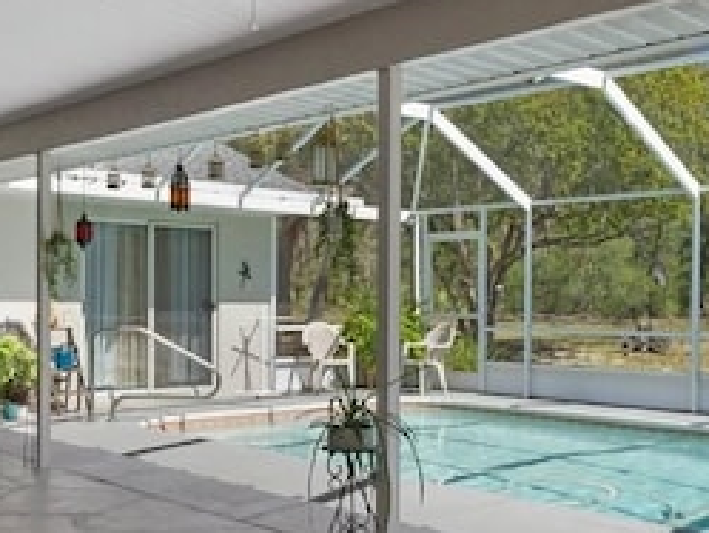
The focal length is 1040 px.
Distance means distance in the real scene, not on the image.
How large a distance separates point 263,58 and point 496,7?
67.8 inches

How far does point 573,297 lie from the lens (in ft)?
41.4

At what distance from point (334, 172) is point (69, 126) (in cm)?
300

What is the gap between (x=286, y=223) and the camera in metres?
13.7

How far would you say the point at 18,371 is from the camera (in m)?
10.3

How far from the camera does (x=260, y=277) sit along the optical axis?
1312cm

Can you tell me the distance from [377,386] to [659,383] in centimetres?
724

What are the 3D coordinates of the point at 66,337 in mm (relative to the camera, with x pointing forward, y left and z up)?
(11230, 3157, -782)

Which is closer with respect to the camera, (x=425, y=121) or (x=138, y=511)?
(x=138, y=511)

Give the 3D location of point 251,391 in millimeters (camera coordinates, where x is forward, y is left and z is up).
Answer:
(12909, 1292, -1570)

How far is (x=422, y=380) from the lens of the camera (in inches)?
508

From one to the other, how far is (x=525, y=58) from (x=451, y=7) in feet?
3.97

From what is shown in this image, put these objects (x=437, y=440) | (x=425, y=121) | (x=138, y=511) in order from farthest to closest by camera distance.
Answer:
(x=425, y=121) > (x=437, y=440) > (x=138, y=511)

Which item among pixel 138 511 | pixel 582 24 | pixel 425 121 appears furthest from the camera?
pixel 425 121

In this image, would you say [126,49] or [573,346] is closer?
[126,49]

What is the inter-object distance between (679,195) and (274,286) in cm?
500

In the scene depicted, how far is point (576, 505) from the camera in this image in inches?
274

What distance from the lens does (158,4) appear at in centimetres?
546

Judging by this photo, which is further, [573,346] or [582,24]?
[573,346]

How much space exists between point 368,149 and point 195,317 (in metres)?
3.66

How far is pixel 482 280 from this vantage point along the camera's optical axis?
12881 millimetres

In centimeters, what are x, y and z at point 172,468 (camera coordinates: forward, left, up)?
(744, 133, -147)

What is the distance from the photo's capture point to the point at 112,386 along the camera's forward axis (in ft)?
38.7
